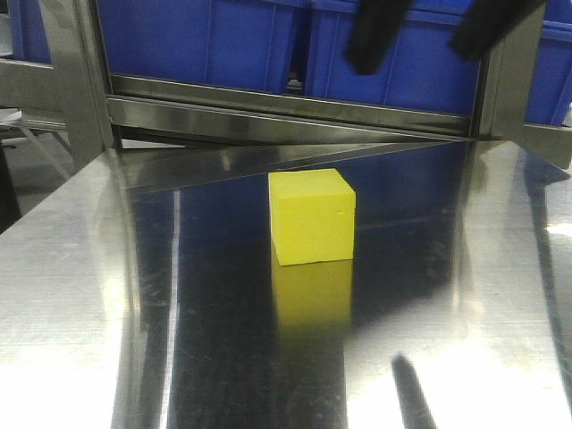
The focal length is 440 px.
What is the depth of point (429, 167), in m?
0.78
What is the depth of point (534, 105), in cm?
75.1
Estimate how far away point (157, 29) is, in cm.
70.9
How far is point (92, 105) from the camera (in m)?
0.65
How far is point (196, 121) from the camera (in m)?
0.67
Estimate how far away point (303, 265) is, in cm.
35.6
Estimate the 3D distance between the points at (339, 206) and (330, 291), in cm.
7.6
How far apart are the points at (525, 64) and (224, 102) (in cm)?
45.4
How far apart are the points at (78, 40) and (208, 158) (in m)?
0.24
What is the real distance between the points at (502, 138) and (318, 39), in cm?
33.0
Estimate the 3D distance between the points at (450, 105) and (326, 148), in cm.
24.0
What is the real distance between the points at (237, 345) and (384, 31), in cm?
59.9
